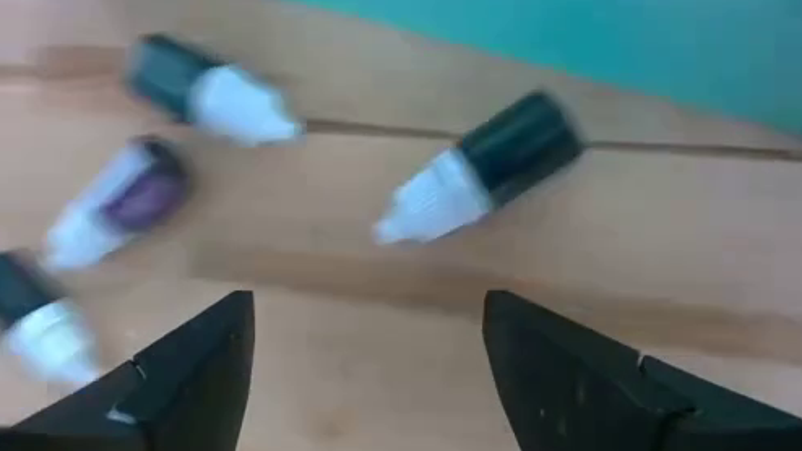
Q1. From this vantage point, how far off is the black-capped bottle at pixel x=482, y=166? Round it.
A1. about 5 in

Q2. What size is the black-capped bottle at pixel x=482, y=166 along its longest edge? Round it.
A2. about 2 in

